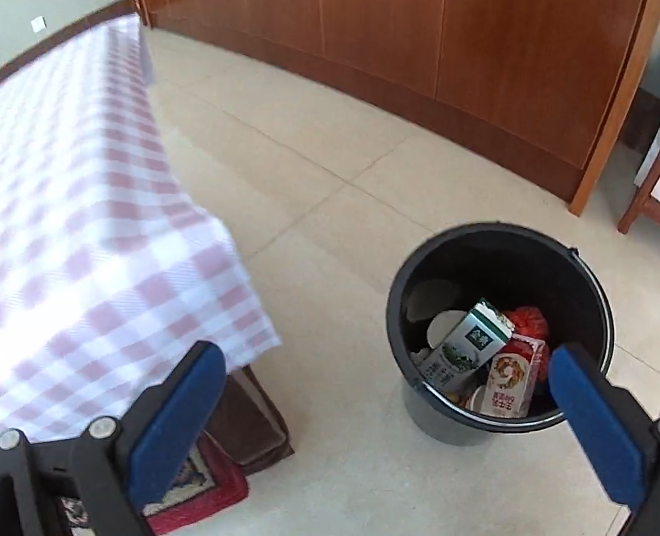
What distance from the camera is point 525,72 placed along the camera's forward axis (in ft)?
2.003

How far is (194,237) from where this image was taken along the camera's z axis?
16.5 cm

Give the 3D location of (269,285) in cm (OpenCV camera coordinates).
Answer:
(-10.9, 3.2, 69.4)

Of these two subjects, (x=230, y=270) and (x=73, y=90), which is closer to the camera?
(x=230, y=270)

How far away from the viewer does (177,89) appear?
1.212m

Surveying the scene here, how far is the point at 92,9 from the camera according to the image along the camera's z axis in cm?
179.0

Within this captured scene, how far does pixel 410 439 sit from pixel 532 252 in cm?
31.2

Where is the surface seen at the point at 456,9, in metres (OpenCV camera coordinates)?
(0.240, -0.519, 0.622)

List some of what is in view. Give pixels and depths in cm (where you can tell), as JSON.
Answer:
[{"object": "black bucket", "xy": [597, 291], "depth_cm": 34.9}, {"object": "pink checked cloth", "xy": [26, 208]}, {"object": "red bag", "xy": [529, 322], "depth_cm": 44.8}, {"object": "green-white carton", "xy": [467, 341], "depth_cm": 41.0}, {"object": "red-white carton", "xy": [511, 376], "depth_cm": 41.0}]

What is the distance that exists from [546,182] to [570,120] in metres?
0.177

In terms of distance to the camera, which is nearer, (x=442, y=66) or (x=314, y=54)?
(x=442, y=66)

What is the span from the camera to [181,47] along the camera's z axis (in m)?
1.485

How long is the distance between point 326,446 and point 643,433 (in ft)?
1.701

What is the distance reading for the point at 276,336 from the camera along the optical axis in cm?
25.3

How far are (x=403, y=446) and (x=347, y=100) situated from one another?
917 mm

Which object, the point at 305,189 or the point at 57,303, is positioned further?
the point at 305,189

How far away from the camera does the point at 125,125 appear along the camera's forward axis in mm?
244

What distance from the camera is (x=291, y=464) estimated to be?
0.509 meters
